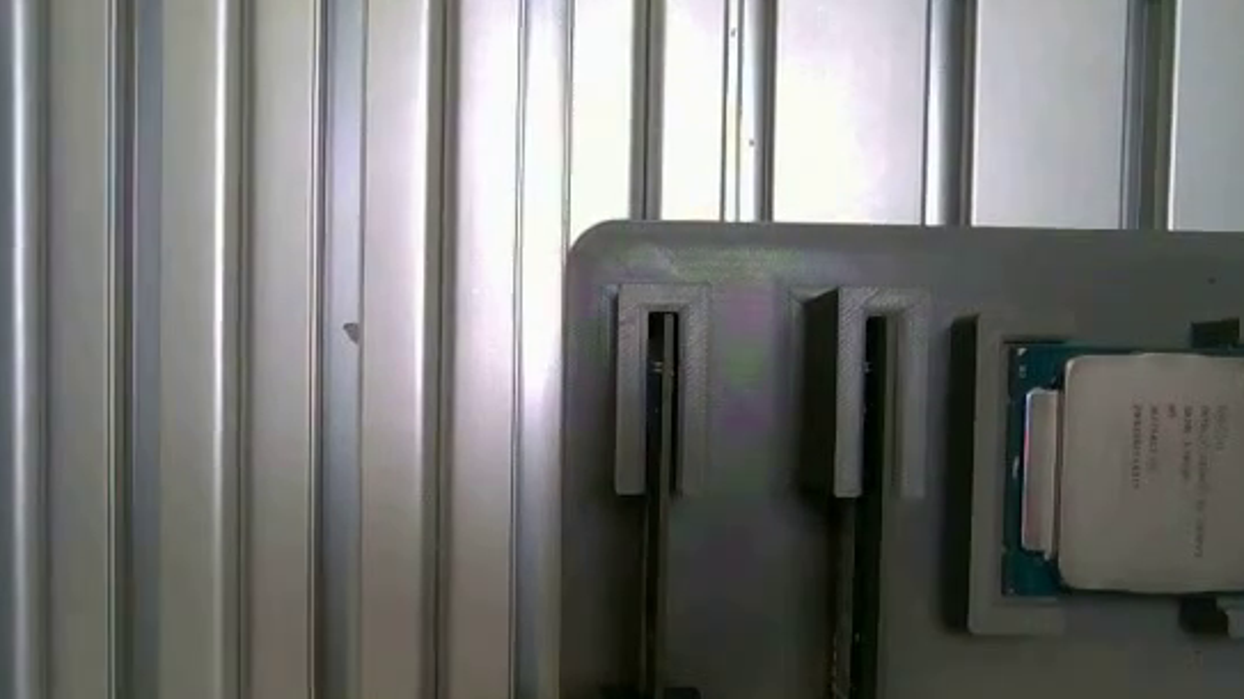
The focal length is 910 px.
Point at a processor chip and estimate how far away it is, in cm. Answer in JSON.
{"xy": [1146, 475], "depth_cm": 15.8}
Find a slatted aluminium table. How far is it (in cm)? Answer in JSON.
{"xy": [257, 457], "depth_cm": 17.9}
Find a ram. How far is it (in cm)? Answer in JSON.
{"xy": [654, 558], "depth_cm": 16.6}
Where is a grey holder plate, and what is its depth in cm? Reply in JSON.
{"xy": [752, 615], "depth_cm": 17.2}
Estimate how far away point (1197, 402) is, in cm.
15.7
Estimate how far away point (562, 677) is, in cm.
17.7
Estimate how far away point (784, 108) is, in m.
0.18
